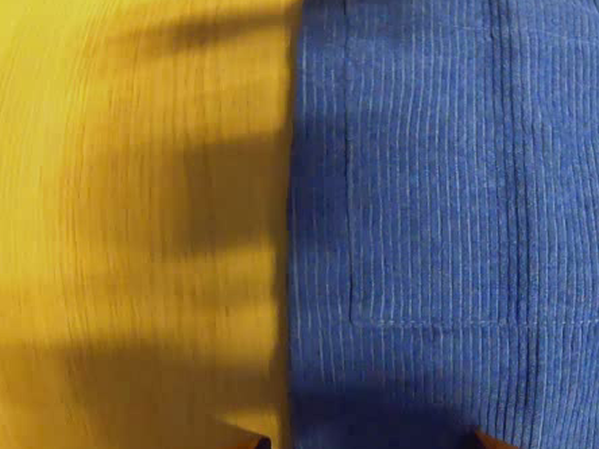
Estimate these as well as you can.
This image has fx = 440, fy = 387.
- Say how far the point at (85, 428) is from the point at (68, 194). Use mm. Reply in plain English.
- Approximately 99 millimeters.
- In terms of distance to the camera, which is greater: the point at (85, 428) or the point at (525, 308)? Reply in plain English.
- The point at (85, 428) is the more distant one.
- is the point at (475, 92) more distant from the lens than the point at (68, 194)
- no
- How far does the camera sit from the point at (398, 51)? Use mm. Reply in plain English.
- Estimated at 127 millimeters.
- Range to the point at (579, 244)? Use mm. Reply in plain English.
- It's roughly 113 millimeters from the lens.
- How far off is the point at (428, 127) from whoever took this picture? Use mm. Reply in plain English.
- I'd say 124 millimeters.
